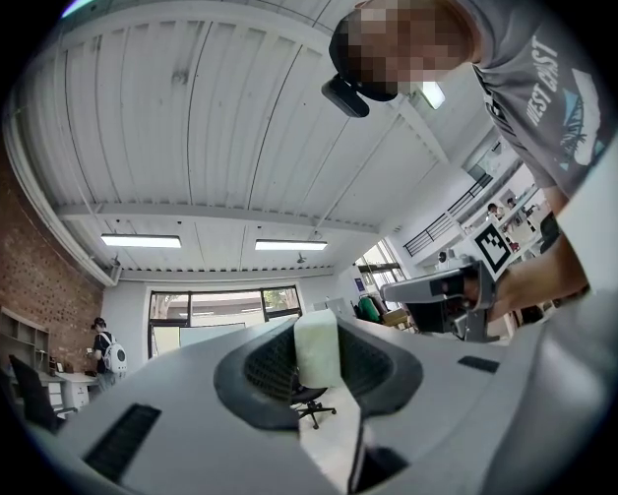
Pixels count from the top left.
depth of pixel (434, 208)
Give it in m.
5.966
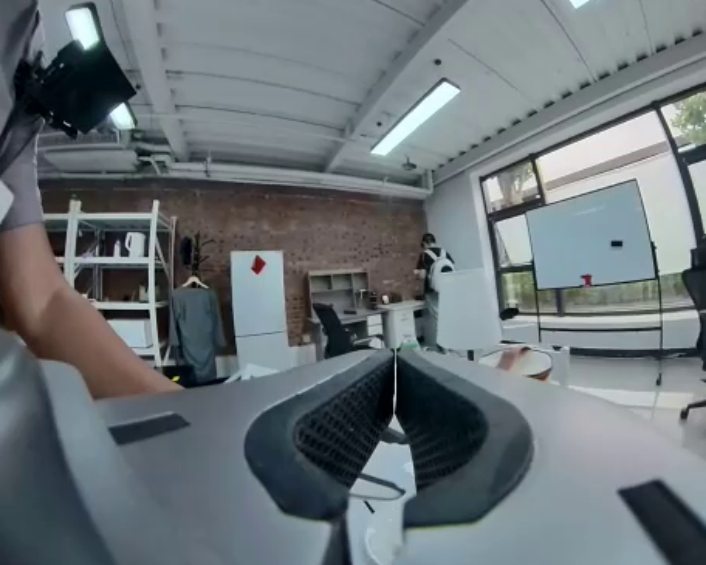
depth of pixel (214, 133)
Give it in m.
2.282
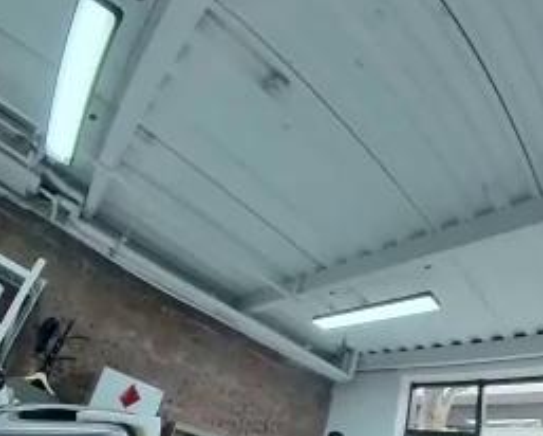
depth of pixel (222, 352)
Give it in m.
3.400
